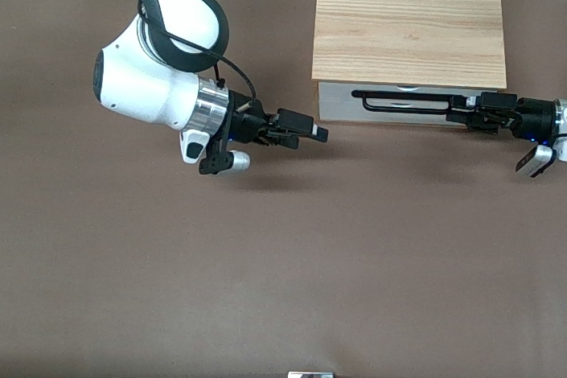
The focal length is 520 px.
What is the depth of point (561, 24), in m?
1.210
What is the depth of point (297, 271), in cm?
103.4
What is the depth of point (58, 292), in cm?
102.1
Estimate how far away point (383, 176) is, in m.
1.098
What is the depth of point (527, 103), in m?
0.908
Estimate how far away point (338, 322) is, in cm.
100.3
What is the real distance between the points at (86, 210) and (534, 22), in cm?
106.8
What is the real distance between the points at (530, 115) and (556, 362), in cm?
46.8
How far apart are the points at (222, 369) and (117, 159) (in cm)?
47.8
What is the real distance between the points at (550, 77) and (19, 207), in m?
1.165
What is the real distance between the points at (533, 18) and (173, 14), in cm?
90.0
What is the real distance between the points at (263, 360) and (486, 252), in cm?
48.0
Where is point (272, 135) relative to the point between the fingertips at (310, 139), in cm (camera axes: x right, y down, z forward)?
-5.8, -0.5, -6.9
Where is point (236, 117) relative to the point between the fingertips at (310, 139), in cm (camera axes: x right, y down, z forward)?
-10.7, -3.1, -11.5
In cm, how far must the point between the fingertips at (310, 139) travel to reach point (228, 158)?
19.2
